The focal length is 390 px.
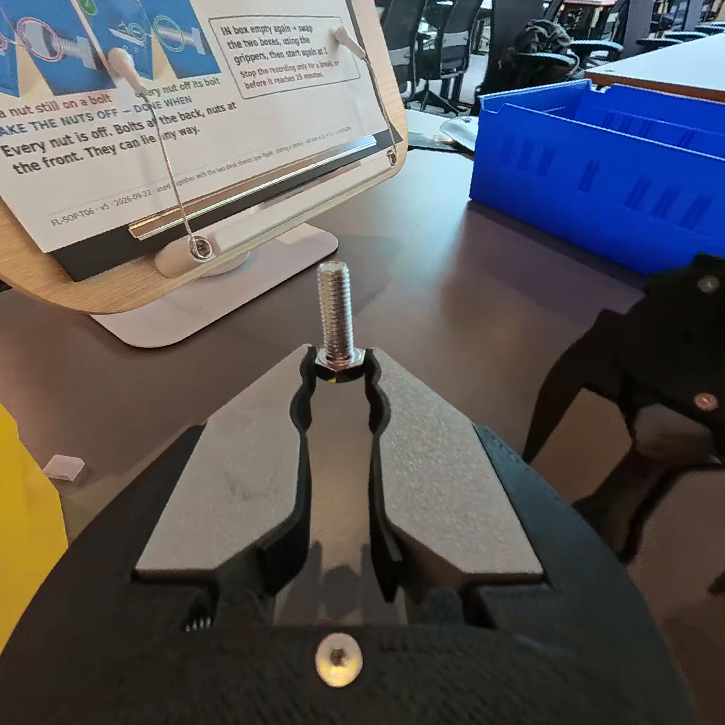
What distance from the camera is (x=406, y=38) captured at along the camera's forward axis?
2.50 m

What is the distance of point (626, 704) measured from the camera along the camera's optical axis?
0.05 m

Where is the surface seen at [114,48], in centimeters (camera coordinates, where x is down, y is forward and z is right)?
(-14.3, 18.3, -11.5)

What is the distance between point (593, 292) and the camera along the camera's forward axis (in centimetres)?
36.5

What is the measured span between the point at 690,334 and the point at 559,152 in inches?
12.55

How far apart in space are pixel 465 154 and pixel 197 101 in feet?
1.68

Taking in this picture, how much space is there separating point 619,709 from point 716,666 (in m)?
0.18

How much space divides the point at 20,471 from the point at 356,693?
0.17 meters

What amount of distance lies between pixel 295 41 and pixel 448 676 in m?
0.34

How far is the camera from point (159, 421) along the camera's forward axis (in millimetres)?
229

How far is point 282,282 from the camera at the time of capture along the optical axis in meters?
0.34

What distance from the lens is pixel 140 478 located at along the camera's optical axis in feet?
0.25

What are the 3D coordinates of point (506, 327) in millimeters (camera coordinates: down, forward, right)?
(-26, 320, 112)

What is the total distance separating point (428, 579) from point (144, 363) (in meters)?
0.26

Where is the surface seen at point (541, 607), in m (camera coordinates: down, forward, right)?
(0.037, 0.058, 0.027)

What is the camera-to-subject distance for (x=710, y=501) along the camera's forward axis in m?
0.14

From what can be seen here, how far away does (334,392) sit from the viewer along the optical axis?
0.843 feet

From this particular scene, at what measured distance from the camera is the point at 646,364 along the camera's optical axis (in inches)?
5.98
